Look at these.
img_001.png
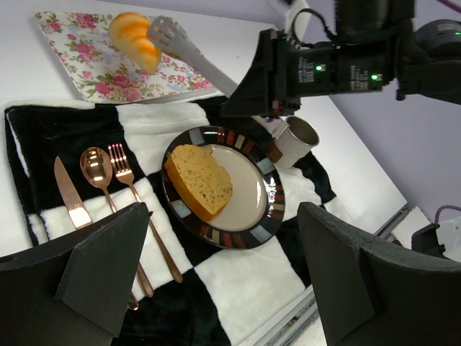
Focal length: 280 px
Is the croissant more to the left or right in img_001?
Left
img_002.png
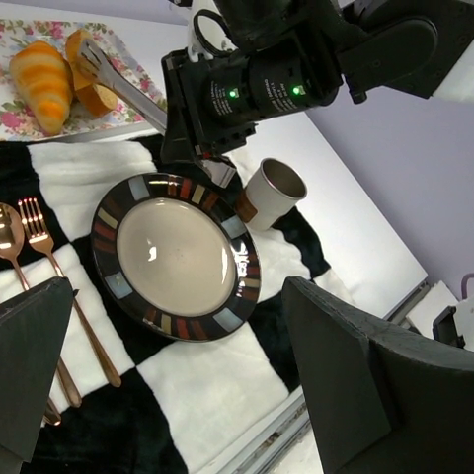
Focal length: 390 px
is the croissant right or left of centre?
Left
